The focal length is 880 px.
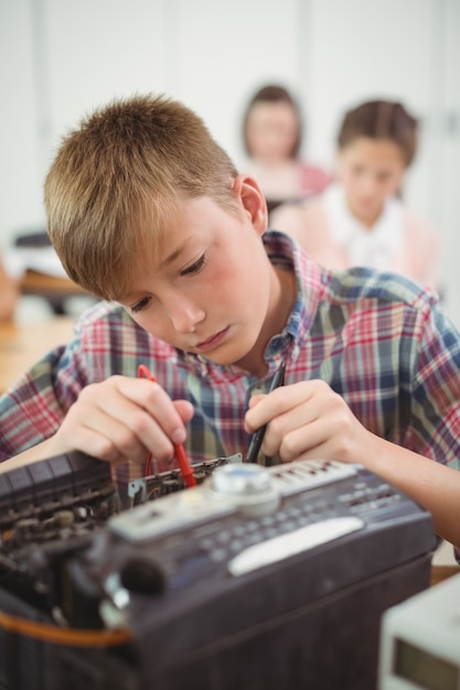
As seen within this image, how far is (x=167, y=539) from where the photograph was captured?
514mm

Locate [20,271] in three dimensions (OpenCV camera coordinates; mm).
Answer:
(-729, -255, 3053)

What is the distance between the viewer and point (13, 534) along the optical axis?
60 centimetres

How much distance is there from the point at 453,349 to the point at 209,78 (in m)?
4.38

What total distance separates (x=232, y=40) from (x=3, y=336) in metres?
3.53

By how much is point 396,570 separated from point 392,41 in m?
4.77

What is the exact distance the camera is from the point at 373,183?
116 inches

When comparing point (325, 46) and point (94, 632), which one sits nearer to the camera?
point (94, 632)

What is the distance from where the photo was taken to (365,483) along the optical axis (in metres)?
0.62

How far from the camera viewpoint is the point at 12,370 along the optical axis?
165cm

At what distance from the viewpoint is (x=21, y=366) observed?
1.69 m

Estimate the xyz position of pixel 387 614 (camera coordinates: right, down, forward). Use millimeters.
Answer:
(92, 158, 514)

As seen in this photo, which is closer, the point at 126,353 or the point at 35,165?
the point at 126,353

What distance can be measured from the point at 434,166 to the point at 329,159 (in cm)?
60

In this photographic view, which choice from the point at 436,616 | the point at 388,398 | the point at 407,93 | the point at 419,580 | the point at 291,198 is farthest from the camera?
the point at 407,93

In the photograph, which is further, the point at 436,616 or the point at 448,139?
the point at 448,139

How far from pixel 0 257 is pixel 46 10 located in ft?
9.64

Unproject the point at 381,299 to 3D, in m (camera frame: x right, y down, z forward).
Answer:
(0.19, -0.06, 1.11)

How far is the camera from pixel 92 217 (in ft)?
2.90

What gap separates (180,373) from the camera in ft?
3.74

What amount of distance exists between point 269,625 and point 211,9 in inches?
197

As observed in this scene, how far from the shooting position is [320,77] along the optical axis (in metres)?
5.03

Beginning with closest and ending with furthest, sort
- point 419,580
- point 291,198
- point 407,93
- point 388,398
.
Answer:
point 419,580
point 388,398
point 291,198
point 407,93
